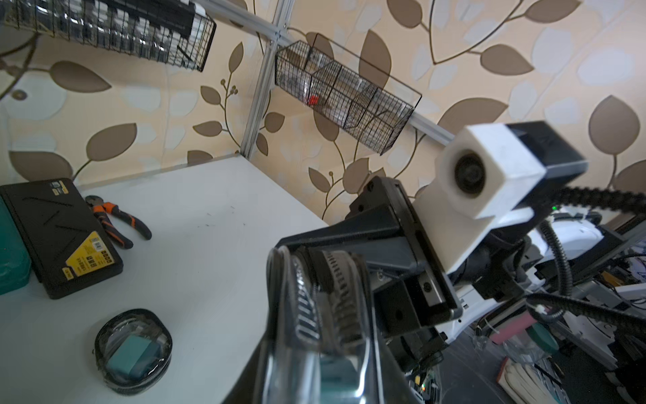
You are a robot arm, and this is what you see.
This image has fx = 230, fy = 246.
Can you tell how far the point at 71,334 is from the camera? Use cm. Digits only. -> 31.9
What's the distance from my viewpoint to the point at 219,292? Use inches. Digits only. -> 17.8
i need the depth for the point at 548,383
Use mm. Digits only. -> 663
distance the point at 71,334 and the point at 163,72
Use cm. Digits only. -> 50.5
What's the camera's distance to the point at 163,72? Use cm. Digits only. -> 52.6
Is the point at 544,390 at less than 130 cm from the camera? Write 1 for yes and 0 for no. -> 1
